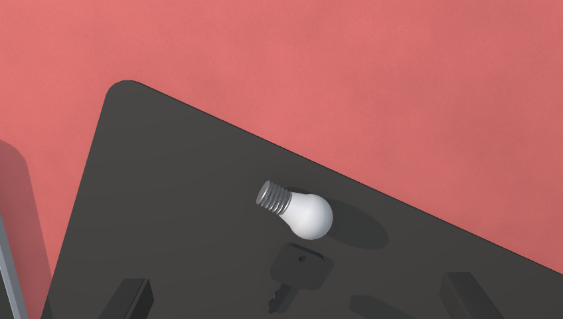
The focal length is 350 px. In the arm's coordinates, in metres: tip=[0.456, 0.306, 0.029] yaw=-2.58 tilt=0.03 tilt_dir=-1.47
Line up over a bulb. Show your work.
Bulb: pixel (298, 210)
Spot straight below the gripper: (291, 228)
Error right in the picture ≈ 0.003 m
Error up in the picture ≈ 0.010 m
Picture right, in the arm's axes = (cos(yaw), sin(yaw)) = (cos(-2.58), sin(-2.58)) = (-0.846, -0.533)
Picture up, in the arm's axes = (-sin(yaw), cos(yaw)) = (0.533, -0.846)
Move = error right × picture right + error up × picture up = 0.003 × (-0.846, -0.533) + 0.010 × (0.533, -0.846) = (0.003, -0.010) m
New position = tip + move = (0.456, 0.306) + (0.003, -0.010) = (0.459, 0.296) m
Length of the move = √(0.003² + (-0.010)²) = 0.010 m
Lined up to begin with (within 0.02 m)? 0.010 < 0.02, so yes
